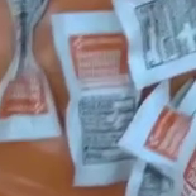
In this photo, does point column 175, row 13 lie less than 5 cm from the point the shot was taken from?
no
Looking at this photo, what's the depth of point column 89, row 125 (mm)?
147 mm
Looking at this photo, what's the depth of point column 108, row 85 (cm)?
14.4 cm
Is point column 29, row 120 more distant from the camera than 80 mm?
yes
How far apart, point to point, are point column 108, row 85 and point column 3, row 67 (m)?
0.036 m
